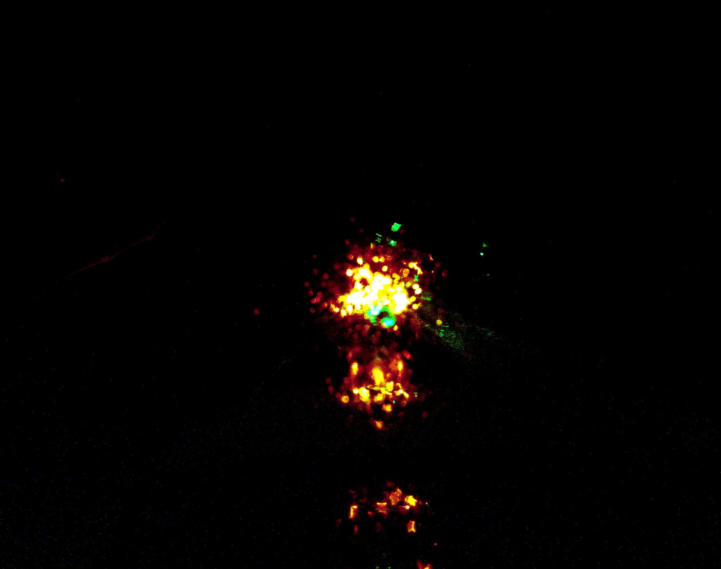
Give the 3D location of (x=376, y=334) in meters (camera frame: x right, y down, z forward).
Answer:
(0.33, 1.52, 8.01)

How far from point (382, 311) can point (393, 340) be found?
90 cm

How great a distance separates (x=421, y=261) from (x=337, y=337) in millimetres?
24459

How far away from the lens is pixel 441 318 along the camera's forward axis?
33.4 ft

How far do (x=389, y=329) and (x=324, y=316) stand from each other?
5268 mm

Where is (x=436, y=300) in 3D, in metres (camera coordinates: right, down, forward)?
(4.04, 1.00, 15.44)

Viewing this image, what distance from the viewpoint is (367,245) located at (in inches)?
2145

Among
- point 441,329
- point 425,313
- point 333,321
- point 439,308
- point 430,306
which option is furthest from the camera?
point 430,306

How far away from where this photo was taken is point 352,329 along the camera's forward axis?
857 cm

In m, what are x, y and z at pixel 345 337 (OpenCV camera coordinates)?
(-0.57, 1.52, 7.57)

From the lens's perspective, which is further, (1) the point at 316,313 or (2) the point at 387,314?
(1) the point at 316,313

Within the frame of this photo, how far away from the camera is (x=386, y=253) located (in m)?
53.6

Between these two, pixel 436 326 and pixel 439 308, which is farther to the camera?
pixel 439 308

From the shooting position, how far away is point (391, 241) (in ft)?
176

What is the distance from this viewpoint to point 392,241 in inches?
2106

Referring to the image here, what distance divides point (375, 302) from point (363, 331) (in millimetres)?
926

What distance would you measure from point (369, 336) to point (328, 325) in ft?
7.42

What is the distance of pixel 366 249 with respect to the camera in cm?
5459

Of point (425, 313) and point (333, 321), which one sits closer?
point (333, 321)

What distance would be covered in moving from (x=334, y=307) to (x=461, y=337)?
10889 millimetres

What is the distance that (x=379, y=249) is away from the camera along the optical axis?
5397 cm

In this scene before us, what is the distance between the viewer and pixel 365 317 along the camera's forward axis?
8.11 meters

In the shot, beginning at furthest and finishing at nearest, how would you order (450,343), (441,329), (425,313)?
(425,313)
(441,329)
(450,343)
